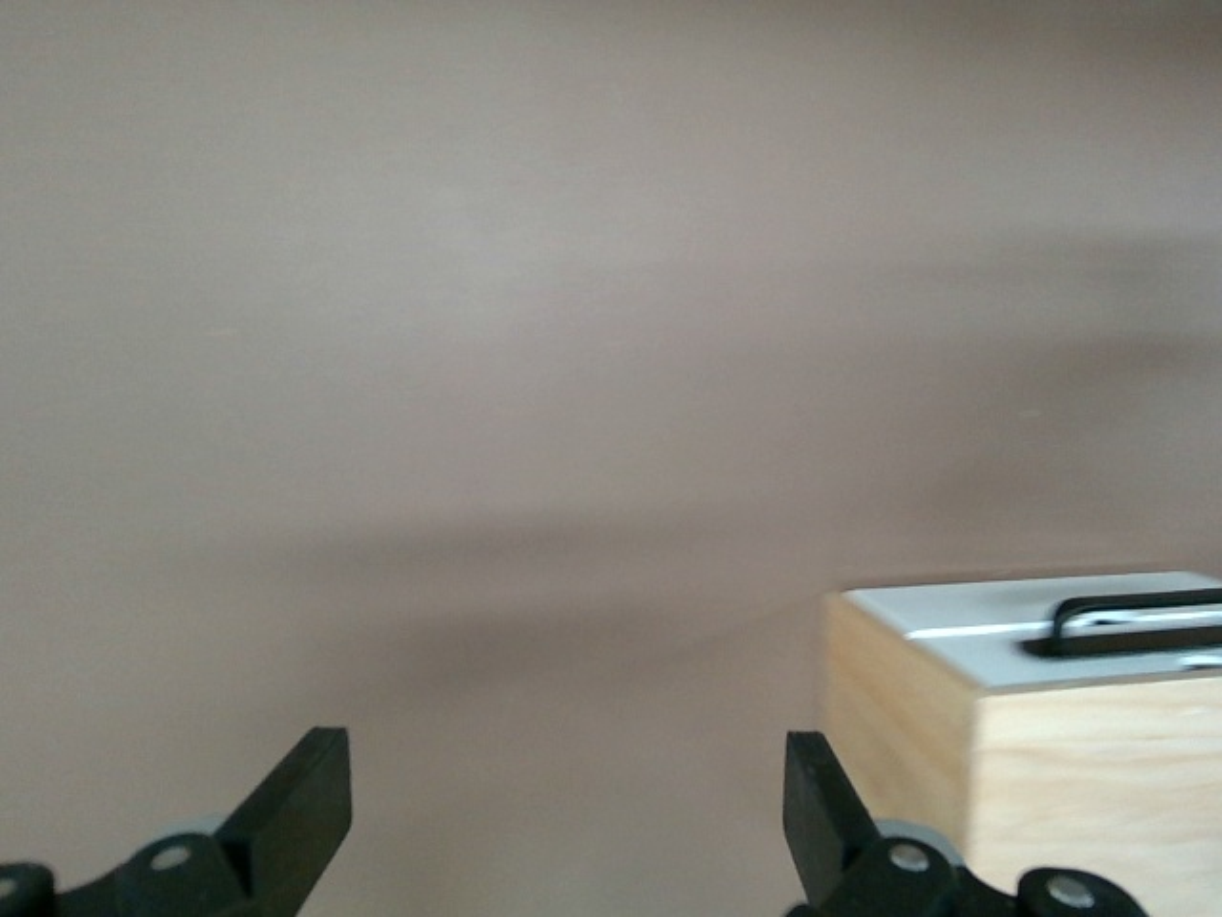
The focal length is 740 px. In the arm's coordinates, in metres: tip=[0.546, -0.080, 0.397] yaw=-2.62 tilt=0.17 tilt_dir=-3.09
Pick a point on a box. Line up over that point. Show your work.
Box: at (1032, 765)
Where the gripper would land: (524, 467)
Offset right in the picture ≈ 0.270 m
Offset up in the picture ≈ -0.149 m
Picture right, in the arm's axes = (cos(yaw), sin(yaw)) = (cos(-2.62), sin(-2.62)) = (-0.867, -0.498)
Picture up, in the arm's axes = (-sin(yaw), cos(yaw)) = (0.498, -0.867)
Move = offset right · picture right + offset up · picture up = 0.270 · (-0.867, -0.498) + (-0.149) · (0.498, -0.867) = (-0.308, -0.005) m
Goal = tip + move = (0.546, -0.080) + (-0.308, -0.005) = (0.238, -0.085) m
Length of the move = √((-0.308)² + (-0.005)²) = 0.308 m
Lined up before the move (within 0.02 m)? 0.308 ≥ 0.02, so no
